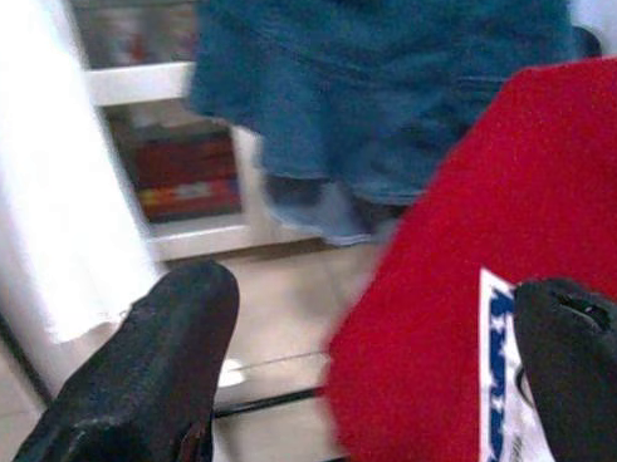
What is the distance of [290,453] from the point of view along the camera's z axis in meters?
0.791

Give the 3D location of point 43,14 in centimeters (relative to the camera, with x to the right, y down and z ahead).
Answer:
(-14.3, -11.7, 28.5)

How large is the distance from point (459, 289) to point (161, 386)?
12.11 inches

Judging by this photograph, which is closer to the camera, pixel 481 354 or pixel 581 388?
pixel 581 388

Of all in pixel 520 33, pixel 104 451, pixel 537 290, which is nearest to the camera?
pixel 104 451

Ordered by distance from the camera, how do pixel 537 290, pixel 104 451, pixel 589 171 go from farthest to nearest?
pixel 589 171 > pixel 537 290 > pixel 104 451

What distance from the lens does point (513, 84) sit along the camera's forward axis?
297 millimetres

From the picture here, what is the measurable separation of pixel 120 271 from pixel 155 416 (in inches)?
12.18

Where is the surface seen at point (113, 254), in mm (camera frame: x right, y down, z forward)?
(-130, 16, 346)

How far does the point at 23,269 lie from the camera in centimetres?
47.4

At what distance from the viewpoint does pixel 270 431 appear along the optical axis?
82.6 centimetres

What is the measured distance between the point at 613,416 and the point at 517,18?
14.80 inches

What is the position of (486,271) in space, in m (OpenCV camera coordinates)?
(0.116, 0.027, 0.324)

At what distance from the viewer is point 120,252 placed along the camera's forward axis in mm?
345

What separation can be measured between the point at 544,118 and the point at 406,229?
130mm

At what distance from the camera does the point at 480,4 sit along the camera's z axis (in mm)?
381

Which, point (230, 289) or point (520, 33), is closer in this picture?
point (230, 289)

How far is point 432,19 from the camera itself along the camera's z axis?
40.4cm

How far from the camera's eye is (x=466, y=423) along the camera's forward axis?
357 millimetres

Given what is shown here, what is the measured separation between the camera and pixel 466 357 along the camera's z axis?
0.350 m

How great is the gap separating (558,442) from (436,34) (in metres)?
0.384

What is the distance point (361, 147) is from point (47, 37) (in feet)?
0.895

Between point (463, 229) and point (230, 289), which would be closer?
point (230, 289)
